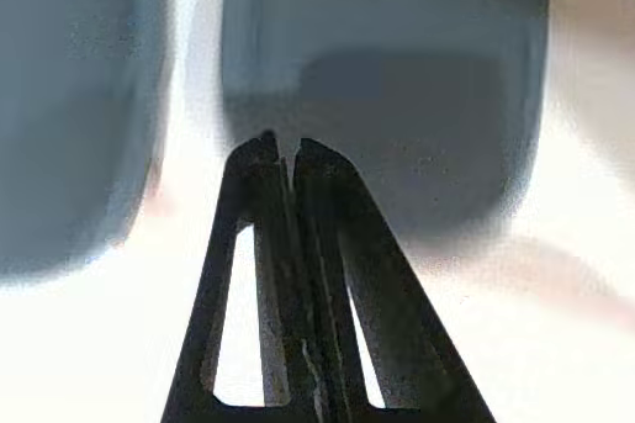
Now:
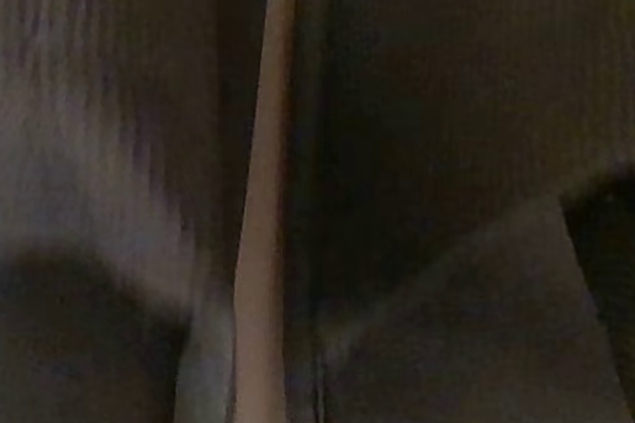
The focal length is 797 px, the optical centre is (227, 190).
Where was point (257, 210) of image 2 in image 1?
out of view
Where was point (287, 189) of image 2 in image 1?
out of view
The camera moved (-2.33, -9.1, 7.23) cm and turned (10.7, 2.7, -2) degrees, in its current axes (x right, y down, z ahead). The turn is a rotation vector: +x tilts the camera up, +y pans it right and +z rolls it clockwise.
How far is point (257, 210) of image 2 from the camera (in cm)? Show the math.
Same point in image 1: out of view, so can't triangulate
Depth ≈ 13.6 cm
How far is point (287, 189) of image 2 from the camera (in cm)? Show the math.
Same point in image 1: out of view, so can't triangulate
Depth ≈ 13.5 cm
